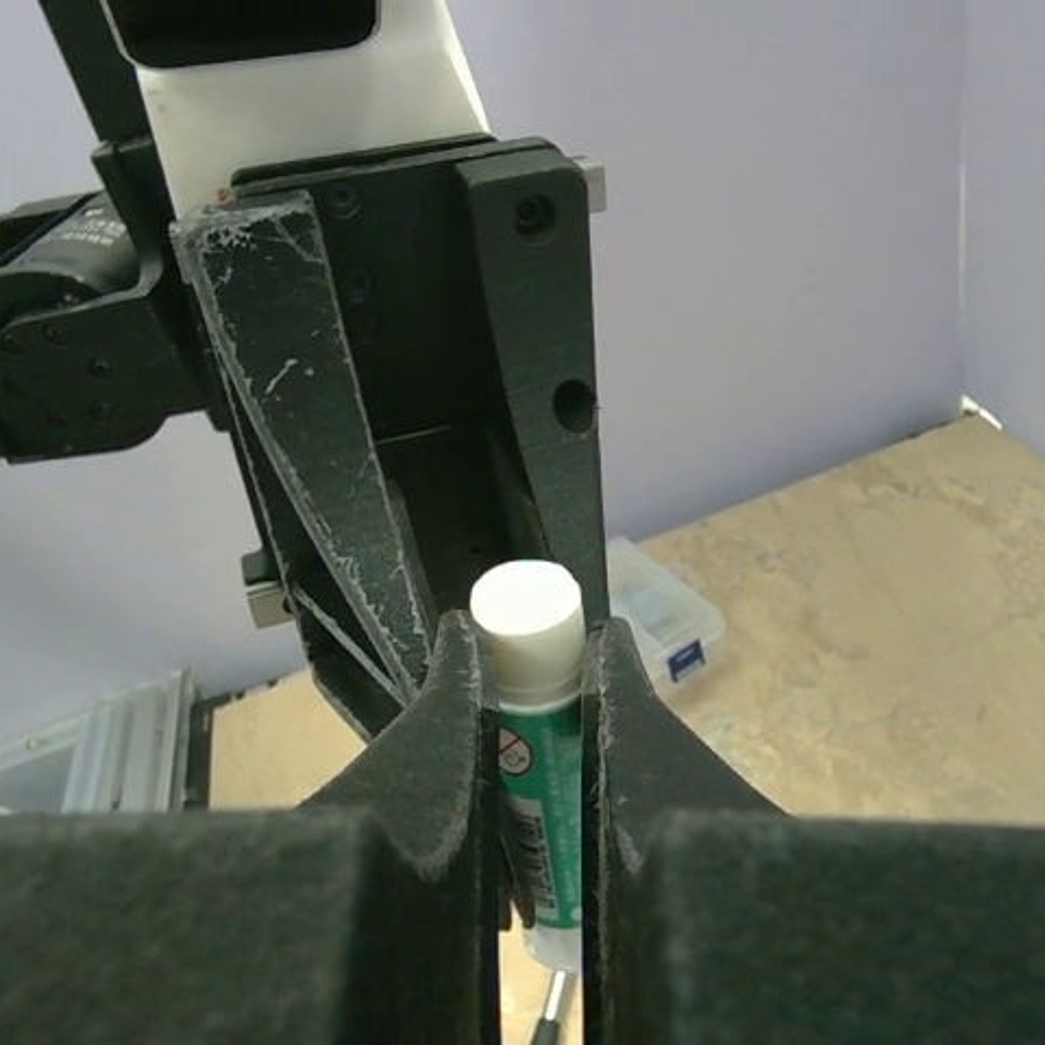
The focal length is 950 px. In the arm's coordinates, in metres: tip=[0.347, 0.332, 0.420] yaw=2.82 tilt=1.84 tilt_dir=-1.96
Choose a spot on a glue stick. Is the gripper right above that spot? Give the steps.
Glue stick: at (527, 597)
Going straight down, the gripper lands at: (543, 702)
Error right in the picture ≈ 0.003 m
Error up in the picture ≈ 0.001 m
Picture right, in the arm's axes = (cos(yaw), sin(yaw)) = (cos(2.82), sin(2.82)) = (-0.949, 0.316)
Picture up, in the arm's axes = (-sin(yaw), cos(yaw)) = (-0.316, -0.949)
Move = error right * picture right + error up * picture up = 0.003 * (-0.949, 0.316) + 0.001 * (-0.316, -0.949) = (-0.003, 0.000) m
Target = tip + move = (0.347, 0.332) + (-0.003, 0.000) = (0.344, 0.332) m
Length of the move = sqrt((-0.003)^2 + 0.000^2) = 0.003 m
Lined up (within 0.02 m)? 0.003 < 0.02, so yes
